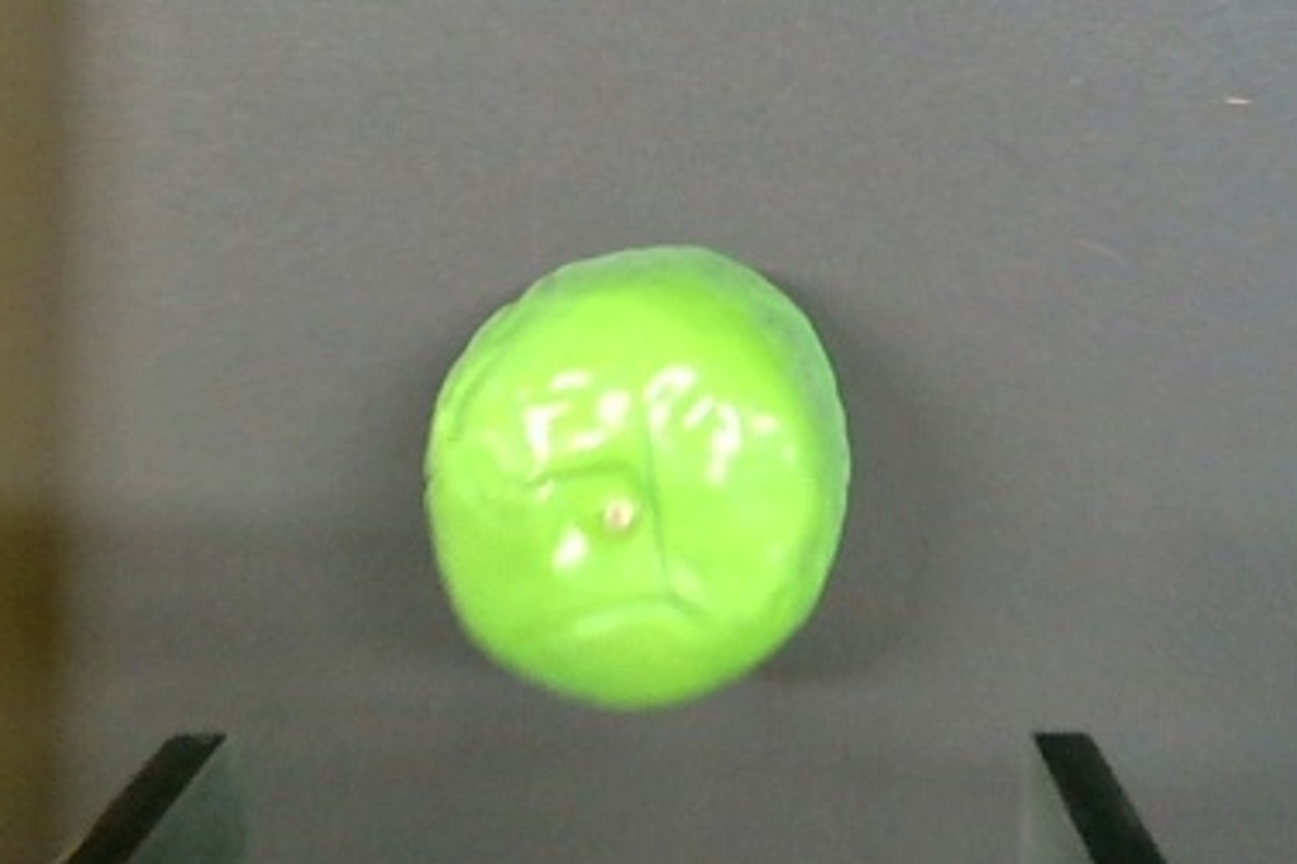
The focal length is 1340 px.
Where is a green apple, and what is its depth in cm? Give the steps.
Position in the image: (634, 452)
Edge pixels: (428, 478), (848, 478)
Size in pixels = 848 - 428 = 420 px
True size ~ 6.5 cm
Distance = focal length * true size / size in pixels = 1340 * 6.5 / 420 = 20.7 cm
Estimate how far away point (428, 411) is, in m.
0.263
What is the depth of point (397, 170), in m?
0.261
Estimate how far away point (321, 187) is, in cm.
26.2
